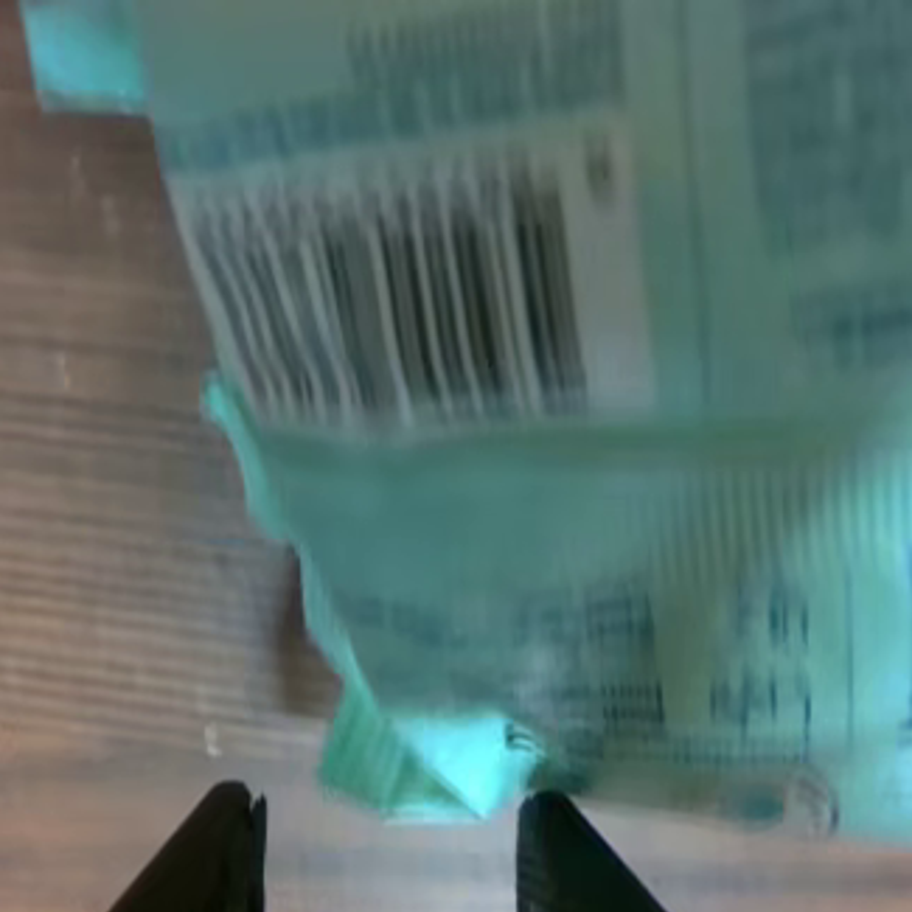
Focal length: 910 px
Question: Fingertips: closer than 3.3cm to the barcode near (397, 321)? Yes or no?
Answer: No.

